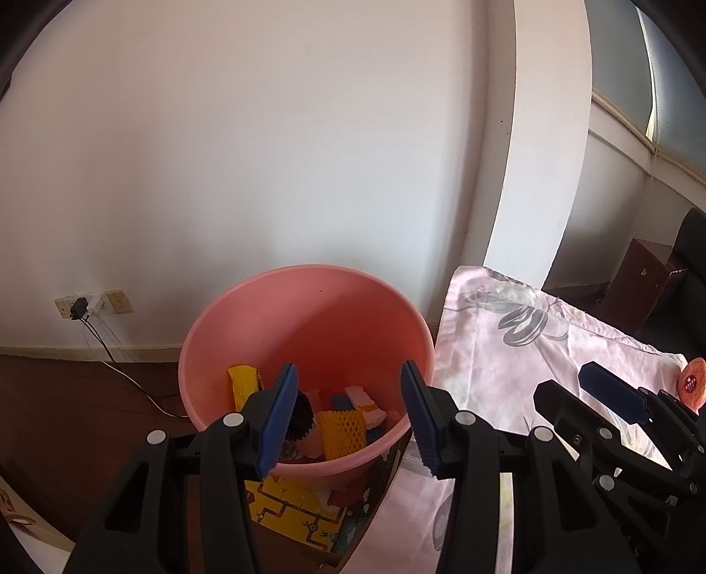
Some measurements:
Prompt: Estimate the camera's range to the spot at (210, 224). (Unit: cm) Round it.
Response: The depth is 56 cm.

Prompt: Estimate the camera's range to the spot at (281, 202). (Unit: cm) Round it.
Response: The depth is 56 cm.

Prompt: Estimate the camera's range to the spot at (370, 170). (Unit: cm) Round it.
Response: The depth is 54 cm.

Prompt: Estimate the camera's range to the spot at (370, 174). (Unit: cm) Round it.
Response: The depth is 54 cm.

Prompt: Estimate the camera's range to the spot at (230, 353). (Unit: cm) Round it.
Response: The depth is 28 cm.

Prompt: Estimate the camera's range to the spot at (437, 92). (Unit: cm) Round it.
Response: The depth is 43 cm.

